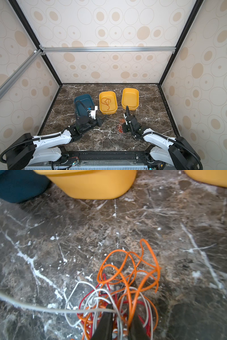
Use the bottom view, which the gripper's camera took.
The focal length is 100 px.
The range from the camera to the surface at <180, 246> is 0.115 m.
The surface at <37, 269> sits 0.191 m from the camera.
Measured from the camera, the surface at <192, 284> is 0.103 m away.
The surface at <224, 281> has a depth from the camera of 0.094 m.
